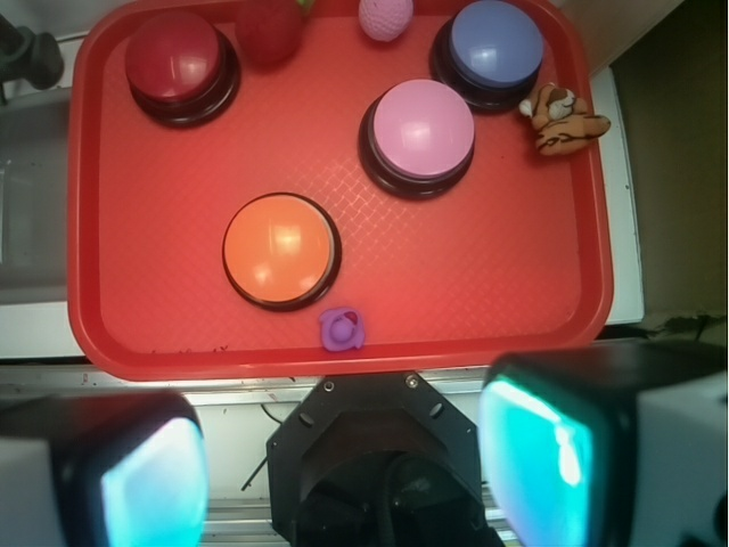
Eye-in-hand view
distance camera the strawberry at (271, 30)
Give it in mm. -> 269 mm.
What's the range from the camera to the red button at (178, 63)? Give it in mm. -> 265 mm.
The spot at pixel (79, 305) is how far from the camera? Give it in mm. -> 273 mm.
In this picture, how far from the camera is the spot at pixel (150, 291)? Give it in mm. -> 286 mm.
